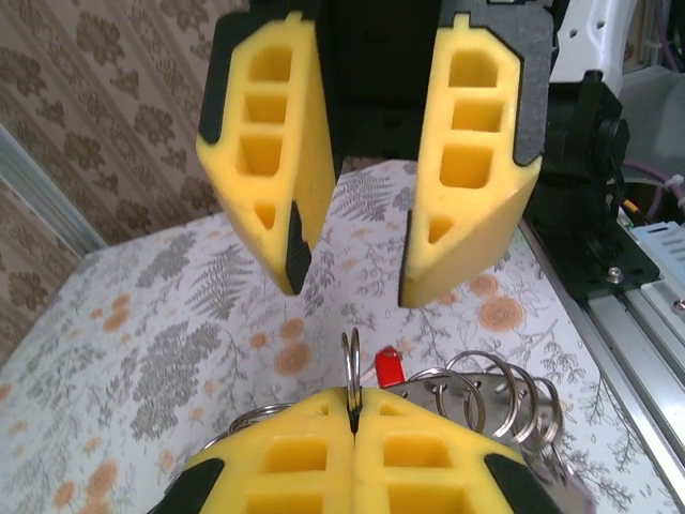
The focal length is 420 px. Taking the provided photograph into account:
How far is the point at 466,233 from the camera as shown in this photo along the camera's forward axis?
8.4 cm

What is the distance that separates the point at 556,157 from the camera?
33.5 centimetres

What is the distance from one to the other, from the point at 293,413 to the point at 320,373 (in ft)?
1.060

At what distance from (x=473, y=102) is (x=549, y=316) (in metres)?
0.314

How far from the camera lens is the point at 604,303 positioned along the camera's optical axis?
0.349m

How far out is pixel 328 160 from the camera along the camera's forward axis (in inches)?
4.96

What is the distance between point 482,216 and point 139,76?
69.2 cm

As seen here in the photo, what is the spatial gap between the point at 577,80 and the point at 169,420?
47.0 centimetres

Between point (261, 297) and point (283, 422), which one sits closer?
point (283, 422)

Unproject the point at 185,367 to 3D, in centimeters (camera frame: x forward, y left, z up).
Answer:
(45.6, 17.6, -12.1)

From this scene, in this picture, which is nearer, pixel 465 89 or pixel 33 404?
pixel 465 89

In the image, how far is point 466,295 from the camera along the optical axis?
405 mm

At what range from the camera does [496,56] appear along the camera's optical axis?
9.4cm

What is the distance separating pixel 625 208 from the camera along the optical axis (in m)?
0.432

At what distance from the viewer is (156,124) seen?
0.673 m

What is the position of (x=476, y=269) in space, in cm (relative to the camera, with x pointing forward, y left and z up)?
(10.0, -3.1, -0.3)

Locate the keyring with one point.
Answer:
[351, 369]
